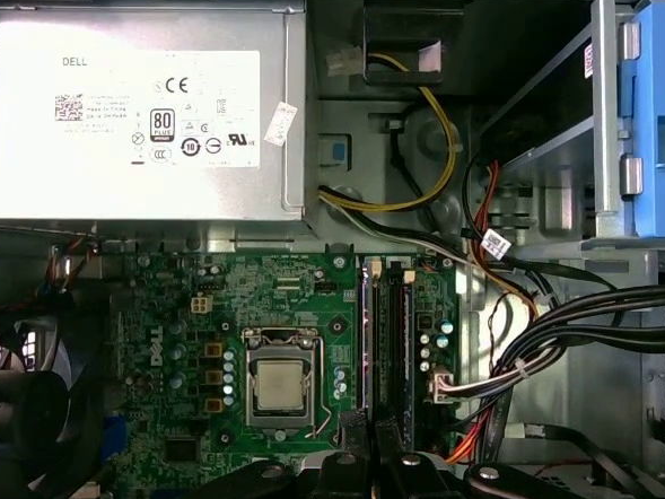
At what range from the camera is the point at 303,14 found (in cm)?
16.3

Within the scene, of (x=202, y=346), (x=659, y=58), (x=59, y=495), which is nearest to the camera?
(x=659, y=58)

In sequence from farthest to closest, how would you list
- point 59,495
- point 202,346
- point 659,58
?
point 202,346 > point 59,495 > point 659,58

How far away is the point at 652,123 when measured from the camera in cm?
15.0

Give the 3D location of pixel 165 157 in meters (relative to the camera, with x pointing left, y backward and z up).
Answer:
(0.060, -0.162, 0.033)

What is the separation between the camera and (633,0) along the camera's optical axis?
0.157m

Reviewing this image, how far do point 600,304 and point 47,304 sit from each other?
0.273 meters

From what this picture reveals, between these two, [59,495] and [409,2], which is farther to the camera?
[59,495]

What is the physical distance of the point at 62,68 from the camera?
0.164m

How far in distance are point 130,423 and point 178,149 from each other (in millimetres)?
220

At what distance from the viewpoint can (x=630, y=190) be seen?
15.5 centimetres

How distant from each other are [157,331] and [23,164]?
163 millimetres

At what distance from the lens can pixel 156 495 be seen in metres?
0.296

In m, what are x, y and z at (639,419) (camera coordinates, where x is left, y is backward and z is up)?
(-0.219, -0.310, -0.121)

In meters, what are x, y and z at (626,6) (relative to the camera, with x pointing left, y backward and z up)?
(-0.106, -0.159, 0.088)

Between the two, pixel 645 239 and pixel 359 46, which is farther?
pixel 359 46

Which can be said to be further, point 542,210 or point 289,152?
point 542,210

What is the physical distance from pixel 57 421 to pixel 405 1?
237 mm

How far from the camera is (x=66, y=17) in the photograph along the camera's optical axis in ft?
0.538

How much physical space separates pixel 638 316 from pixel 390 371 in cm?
18.1

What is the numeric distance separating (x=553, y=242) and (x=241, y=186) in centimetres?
23.6

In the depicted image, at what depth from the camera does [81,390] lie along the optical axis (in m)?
0.242

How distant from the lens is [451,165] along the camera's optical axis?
26.3 centimetres
